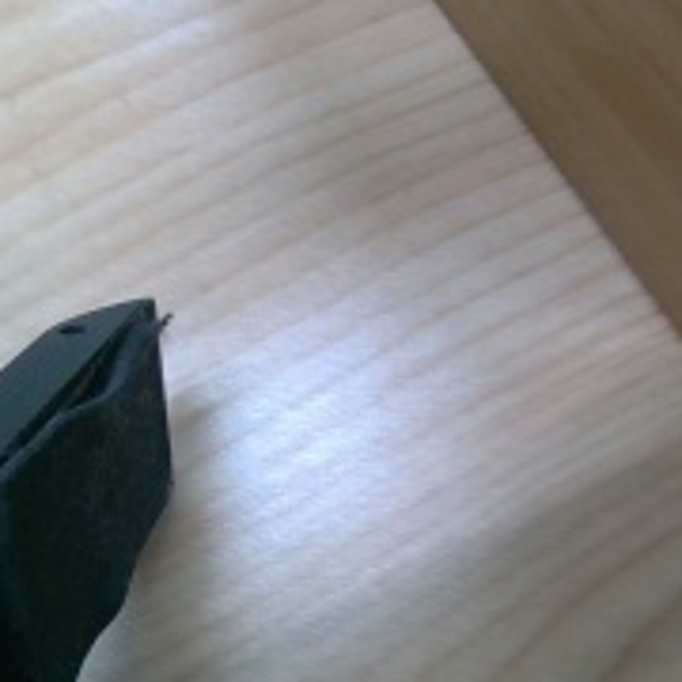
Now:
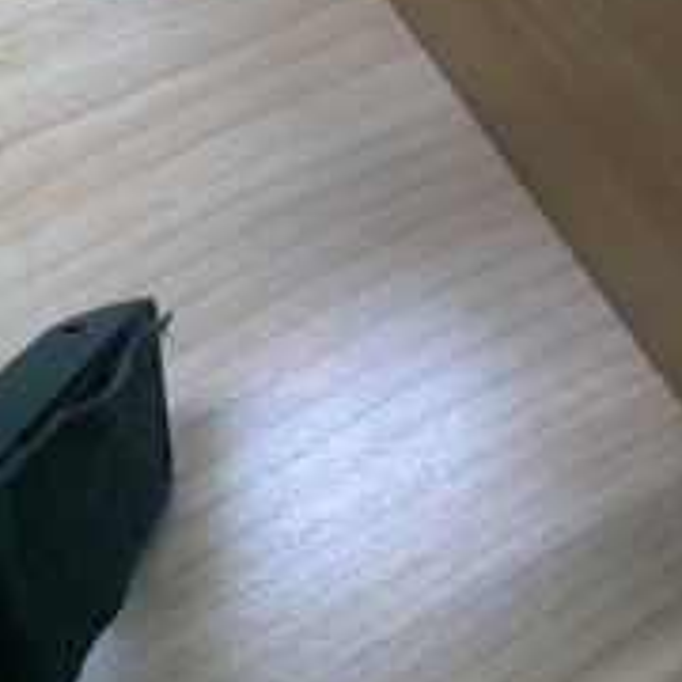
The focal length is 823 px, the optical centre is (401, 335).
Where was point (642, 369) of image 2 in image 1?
[647, 311]
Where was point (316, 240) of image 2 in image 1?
[332, 186]
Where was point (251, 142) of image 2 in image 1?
[266, 89]
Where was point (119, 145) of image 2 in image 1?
[135, 91]
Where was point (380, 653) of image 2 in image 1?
[402, 576]
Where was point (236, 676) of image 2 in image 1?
[266, 597]
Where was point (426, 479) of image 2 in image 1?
[443, 414]
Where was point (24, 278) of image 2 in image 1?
[45, 220]
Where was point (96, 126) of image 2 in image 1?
[111, 72]
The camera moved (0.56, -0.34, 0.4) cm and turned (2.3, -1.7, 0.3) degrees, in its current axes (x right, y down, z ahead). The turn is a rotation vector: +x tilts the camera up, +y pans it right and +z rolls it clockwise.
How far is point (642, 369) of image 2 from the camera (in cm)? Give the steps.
Match in image 1: (647, 311)
Lens distortion: small
Without the rotation = (647, 311) rotated by (-2.3, 1.7, -0.3) degrees = (674, 343)
Parallax in x = 674 − 642 = 32 px
Pixels from centre = 674 − 401 = 273 px
Depth = (focal length × move right − pixels from centre × move ahead) ÷ parallax = (823 × 0.56 − 273 × 0.4) ÷ 32 = (460.88 − 109.2) ÷ 32 = 351.68 ÷ 32 = 11.0 cm
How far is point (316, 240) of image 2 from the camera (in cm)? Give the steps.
Match in image 1: (332, 186)
Lens distortion: small
Without the rotation = (332, 186) rotated by (-2.3, 1.7, -0.3) degrees = (356, 220)
Parallax in x = 356 − 316 = 40 px
Pixels from centre = 356 − 401 = -45 px
Depth = (focal length × move right − pixels from centre × move ahead) ÷ parallax = (823 × 0.56 − (-45) × 0.4) ÷ 40 = (460.88 − (-18)) ÷ 40 = 478.88 ÷ 40 = 12.0 cm
